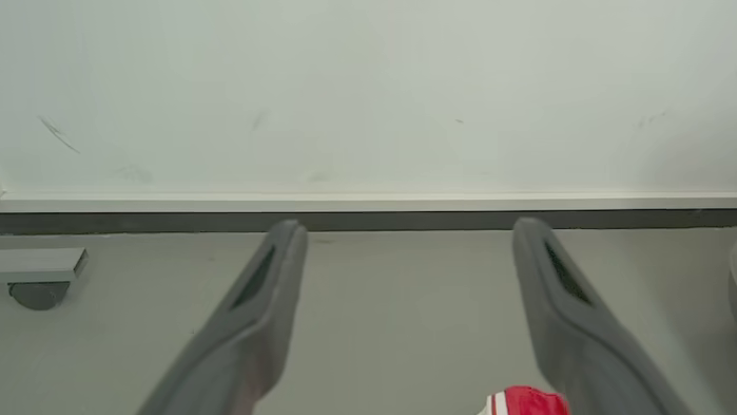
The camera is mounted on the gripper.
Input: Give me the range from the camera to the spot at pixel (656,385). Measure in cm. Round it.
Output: 7 cm
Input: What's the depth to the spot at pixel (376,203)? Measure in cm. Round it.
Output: 79 cm
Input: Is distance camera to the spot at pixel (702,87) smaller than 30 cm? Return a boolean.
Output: False
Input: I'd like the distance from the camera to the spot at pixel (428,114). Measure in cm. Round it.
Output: 71 cm
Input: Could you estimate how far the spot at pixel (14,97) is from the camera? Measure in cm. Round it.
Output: 68 cm
